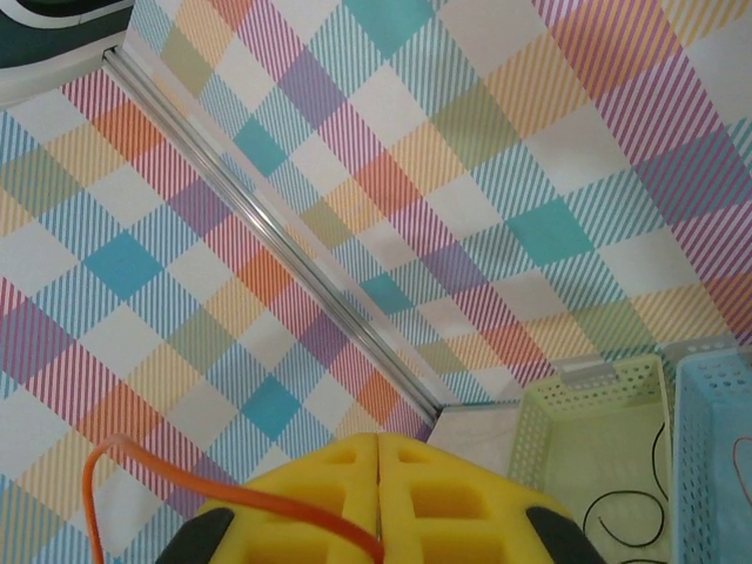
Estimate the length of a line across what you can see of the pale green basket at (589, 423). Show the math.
Physical span ≈ 18.0 cm
Edge pixels: (510, 461), (651, 459)
Span in the image = √((651 − 510)² + (461 − 459)²) = 141 px
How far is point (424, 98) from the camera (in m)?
0.582
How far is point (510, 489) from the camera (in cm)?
6.8
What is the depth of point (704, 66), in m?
0.421
